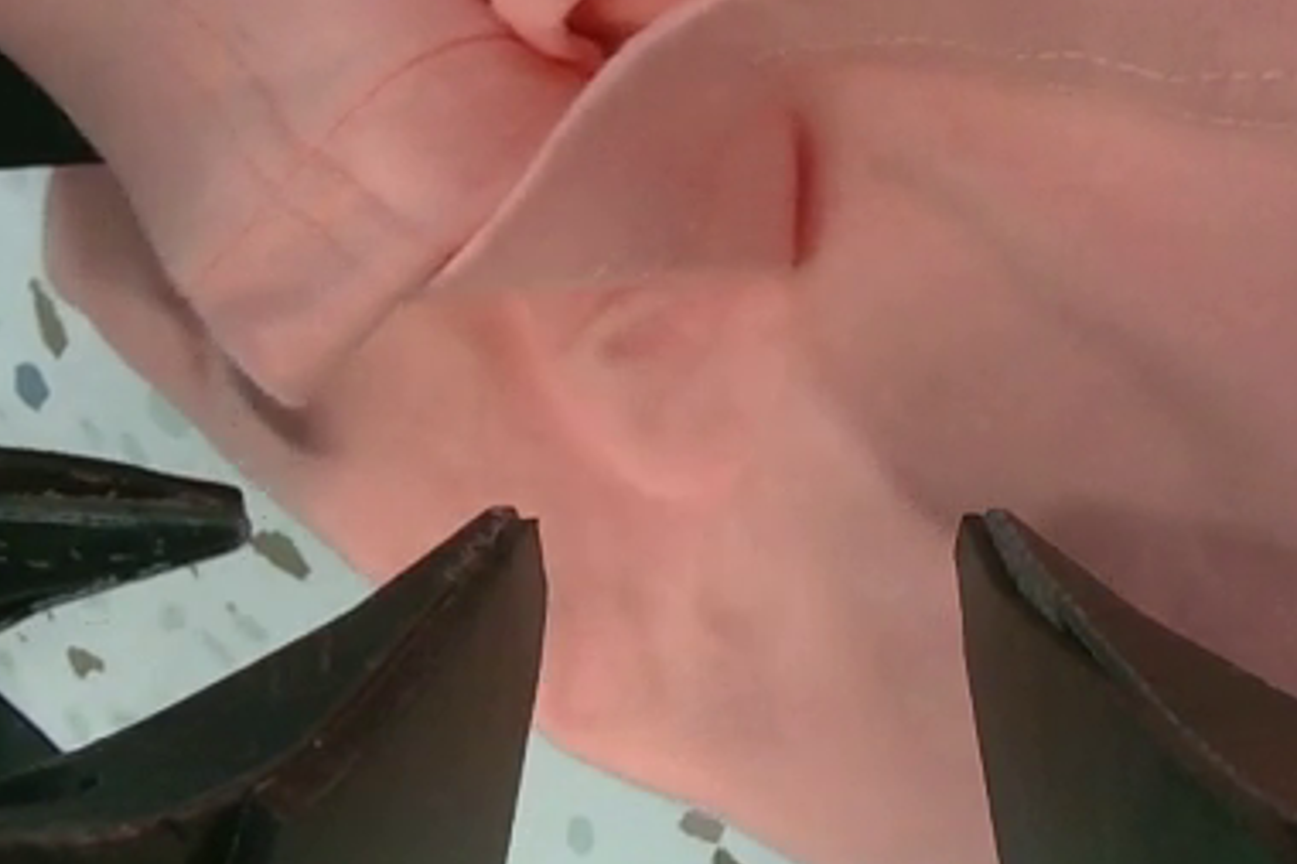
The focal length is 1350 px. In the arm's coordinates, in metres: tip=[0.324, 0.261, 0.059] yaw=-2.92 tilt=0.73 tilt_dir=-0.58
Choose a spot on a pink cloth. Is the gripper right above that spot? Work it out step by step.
Pink cloth: pixel (749, 56)
Spot straight below the gripper: (863, 448)
Error right in the image ≈ -0.009 m
Error up in the image ≈ 0.049 m
Image right, in the arm's axes = (cos(yaw), sin(yaw)) = (cos(-2.92), sin(-2.92)) = (-0.976, -0.220)
Image up, in the arm's axes = (-sin(yaw), cos(yaw)) = (0.220, -0.976)
Move = error right × image right + error up × image up = -0.009 × (-0.976, -0.220) + 0.049 × (0.220, -0.976) = (0.020, -0.046) m
Goal = tip + move = (0.324, 0.261) + (0.020, -0.046) = (0.344, 0.215) m
Distance to move = √(0.020² + (-0.046)²) = 0.050 m
Lined up (within 0.02 m)? 0.050 ≥ 0.02, so no
